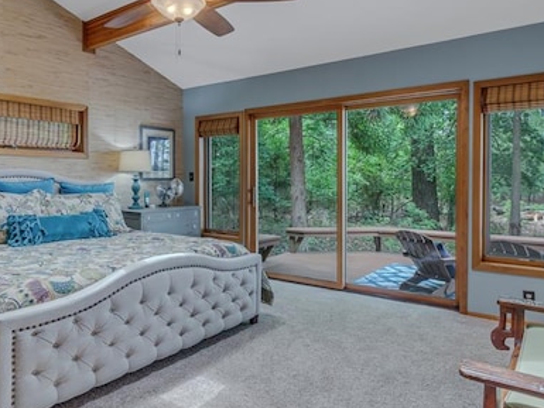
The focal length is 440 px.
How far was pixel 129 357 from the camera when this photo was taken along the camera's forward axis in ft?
8.21

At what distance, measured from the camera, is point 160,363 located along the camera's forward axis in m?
2.81

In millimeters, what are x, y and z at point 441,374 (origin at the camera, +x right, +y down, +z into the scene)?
(1022, 1039, 2765)

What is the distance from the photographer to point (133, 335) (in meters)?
2.52

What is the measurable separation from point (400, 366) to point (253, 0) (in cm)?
254

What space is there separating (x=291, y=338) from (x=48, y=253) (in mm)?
1867

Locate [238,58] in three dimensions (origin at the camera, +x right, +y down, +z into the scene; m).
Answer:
(-0.40, -1.65, 4.89)

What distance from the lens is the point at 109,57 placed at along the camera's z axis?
4900mm

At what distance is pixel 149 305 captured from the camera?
261cm

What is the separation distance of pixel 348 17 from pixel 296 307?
266cm

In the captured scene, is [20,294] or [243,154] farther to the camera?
[243,154]

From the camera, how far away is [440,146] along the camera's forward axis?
4387 mm

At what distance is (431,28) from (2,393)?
13.3ft

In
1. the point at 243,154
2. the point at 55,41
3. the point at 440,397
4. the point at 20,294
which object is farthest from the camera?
the point at 243,154

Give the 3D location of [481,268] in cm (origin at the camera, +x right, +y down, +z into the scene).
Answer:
(181, 56, 396)

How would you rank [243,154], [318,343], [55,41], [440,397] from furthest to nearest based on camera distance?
[243,154] > [55,41] > [318,343] > [440,397]

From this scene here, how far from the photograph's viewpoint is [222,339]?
10.6ft

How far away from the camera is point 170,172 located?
18.9ft

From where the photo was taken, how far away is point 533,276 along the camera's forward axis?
3.75 metres

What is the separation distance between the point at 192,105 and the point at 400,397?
446cm

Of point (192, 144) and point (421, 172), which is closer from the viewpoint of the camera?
point (421, 172)

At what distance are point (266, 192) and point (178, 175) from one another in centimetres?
134

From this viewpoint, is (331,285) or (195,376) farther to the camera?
(331,285)
